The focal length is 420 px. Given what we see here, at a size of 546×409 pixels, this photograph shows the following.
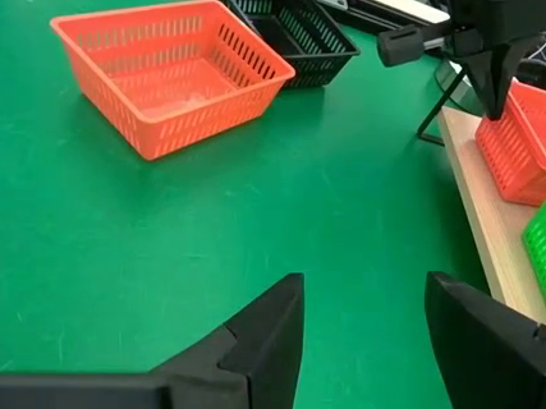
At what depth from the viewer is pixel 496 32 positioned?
27.6 cm

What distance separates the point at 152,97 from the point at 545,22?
308mm

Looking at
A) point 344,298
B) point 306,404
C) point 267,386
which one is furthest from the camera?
point 344,298

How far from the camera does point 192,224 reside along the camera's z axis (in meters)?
0.306

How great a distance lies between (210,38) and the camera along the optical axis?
0.406 m

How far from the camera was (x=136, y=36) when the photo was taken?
360 mm

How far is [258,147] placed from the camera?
37.2 centimetres

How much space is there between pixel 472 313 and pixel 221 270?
229 mm

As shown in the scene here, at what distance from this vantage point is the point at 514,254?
31.6 centimetres

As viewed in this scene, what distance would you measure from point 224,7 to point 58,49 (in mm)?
146

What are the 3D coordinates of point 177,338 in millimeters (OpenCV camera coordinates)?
(-57, 81, 254)

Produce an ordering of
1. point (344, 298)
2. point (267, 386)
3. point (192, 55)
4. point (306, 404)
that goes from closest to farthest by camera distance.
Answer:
point (267, 386) → point (306, 404) → point (344, 298) → point (192, 55)

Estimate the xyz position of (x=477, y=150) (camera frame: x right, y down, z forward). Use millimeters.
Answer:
(204, -54, 393)

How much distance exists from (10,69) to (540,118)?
1.570 ft

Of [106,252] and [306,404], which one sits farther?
[106,252]

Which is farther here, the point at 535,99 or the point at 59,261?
the point at 535,99

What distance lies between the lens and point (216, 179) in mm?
338

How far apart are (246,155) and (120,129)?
9.9cm

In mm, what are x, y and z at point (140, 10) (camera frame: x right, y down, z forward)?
(-105, -155, 350)

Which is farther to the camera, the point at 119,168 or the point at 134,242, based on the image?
the point at 119,168

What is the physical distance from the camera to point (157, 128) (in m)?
0.297

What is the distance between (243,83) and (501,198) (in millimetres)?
262

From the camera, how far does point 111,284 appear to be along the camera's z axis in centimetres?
26.4
